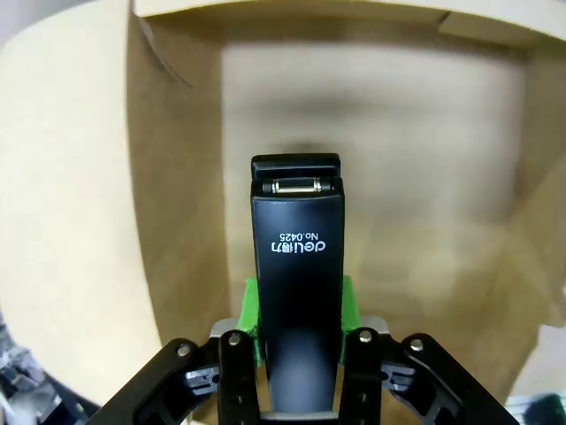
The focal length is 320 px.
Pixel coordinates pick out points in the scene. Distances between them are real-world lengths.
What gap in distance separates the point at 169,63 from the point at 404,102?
123mm

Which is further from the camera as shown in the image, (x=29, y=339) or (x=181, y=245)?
(x=29, y=339)

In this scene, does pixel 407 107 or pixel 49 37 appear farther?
pixel 407 107

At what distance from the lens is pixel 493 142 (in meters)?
0.154

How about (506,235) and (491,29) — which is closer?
(491,29)

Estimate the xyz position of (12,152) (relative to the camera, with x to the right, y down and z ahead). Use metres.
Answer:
(-0.153, -0.038, 0.134)

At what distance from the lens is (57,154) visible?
0.123 meters

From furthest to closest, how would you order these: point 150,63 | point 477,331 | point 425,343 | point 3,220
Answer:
point 477,331, point 3,220, point 150,63, point 425,343

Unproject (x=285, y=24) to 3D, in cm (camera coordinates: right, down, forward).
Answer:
(0.1, -11.0, 16.0)

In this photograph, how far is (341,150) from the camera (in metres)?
0.179

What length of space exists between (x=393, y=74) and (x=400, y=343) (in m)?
0.136

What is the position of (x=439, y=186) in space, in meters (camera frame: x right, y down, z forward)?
(0.091, -0.019, 0.172)

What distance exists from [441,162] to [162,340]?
181 mm

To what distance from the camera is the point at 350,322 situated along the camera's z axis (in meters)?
0.115

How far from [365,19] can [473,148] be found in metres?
0.093

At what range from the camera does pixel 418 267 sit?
19.1 cm

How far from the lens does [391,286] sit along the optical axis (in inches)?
7.84

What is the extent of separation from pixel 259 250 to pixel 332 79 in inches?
4.41

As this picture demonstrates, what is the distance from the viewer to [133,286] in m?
0.138

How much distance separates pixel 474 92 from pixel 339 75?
7.8cm

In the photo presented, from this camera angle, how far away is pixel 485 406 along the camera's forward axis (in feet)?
0.215

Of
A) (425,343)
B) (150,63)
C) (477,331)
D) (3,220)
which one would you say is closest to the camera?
(425,343)

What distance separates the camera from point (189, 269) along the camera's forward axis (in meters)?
0.176
